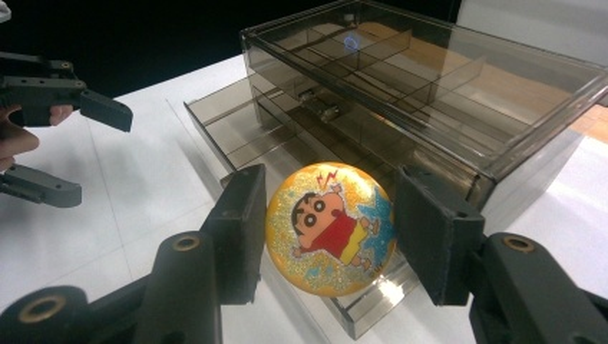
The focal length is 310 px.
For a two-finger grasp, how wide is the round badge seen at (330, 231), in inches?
About 1.4 inches.
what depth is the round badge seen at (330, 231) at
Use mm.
I'd say 85 millimetres.
